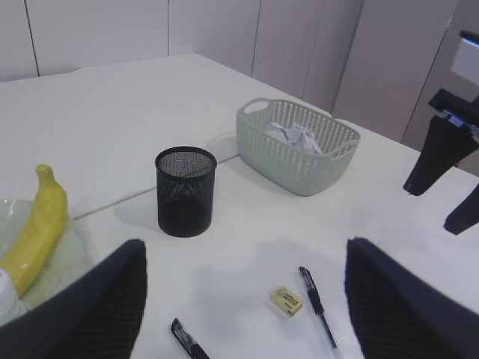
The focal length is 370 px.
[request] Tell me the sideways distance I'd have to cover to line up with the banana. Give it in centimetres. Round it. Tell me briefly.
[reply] Maybe 24 cm to the left.
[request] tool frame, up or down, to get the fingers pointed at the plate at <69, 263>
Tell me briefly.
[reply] You'd move down.
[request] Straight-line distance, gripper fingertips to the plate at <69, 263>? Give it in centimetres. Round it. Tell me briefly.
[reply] 36 cm, roughly.
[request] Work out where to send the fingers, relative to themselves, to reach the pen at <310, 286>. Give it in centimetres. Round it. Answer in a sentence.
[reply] Shift 8 cm to the right, 23 cm down and 28 cm forward.
